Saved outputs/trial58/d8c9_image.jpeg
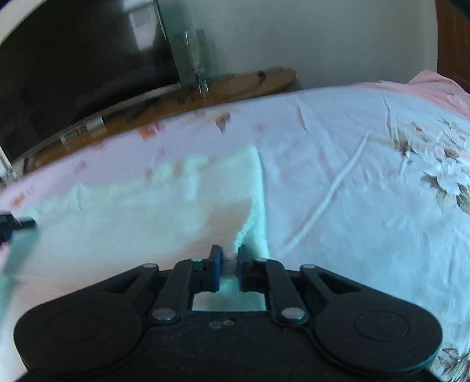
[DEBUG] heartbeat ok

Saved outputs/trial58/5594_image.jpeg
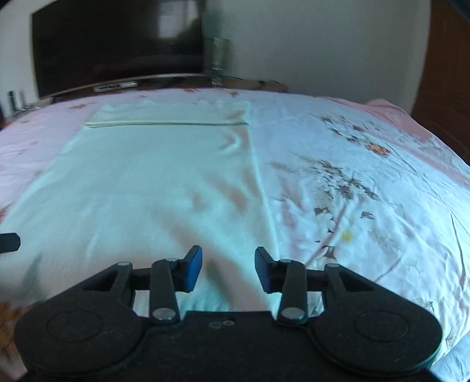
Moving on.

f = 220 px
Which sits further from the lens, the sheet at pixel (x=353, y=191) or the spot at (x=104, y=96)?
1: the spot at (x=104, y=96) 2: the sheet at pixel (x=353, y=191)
1
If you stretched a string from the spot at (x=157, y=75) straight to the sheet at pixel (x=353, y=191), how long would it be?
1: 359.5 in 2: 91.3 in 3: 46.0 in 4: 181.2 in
3
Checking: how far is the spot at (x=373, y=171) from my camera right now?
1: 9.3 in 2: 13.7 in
2
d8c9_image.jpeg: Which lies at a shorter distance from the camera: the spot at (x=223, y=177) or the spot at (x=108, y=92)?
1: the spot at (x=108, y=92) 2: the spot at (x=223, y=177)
2
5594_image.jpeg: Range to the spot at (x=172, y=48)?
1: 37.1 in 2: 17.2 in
1
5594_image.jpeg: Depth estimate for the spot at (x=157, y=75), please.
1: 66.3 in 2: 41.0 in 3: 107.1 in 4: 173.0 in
2
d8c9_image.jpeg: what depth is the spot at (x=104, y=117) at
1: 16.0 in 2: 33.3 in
2
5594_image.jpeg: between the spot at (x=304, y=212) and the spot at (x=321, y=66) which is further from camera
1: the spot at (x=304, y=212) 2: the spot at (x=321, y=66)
2
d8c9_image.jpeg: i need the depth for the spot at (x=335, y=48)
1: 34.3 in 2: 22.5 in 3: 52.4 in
1
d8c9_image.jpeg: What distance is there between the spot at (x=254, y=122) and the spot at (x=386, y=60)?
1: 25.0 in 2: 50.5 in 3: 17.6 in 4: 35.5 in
2
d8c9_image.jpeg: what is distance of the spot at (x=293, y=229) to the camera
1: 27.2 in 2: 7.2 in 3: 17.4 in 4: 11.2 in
2
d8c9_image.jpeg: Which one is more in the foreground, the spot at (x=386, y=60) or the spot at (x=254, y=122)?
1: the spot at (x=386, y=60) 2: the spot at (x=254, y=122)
2
